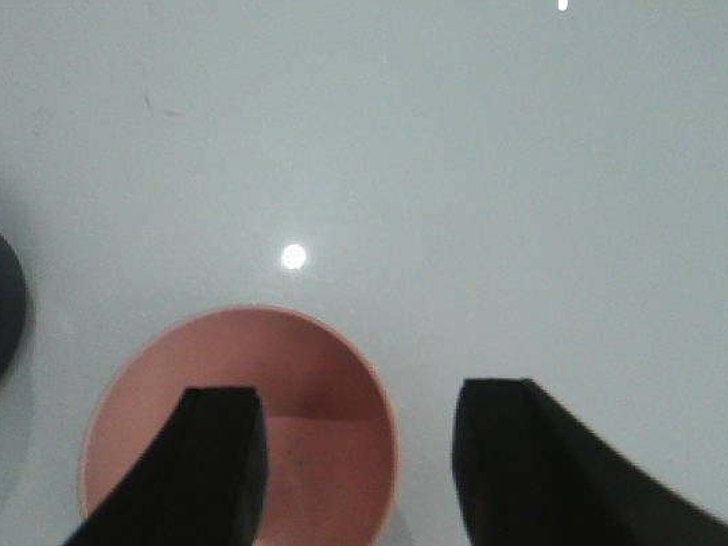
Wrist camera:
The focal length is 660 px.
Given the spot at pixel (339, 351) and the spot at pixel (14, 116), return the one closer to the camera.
spot at pixel (339, 351)
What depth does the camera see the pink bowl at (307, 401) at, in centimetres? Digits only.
33.6
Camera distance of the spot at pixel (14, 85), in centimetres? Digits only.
45.7
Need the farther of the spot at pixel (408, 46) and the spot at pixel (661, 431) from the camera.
spot at pixel (408, 46)
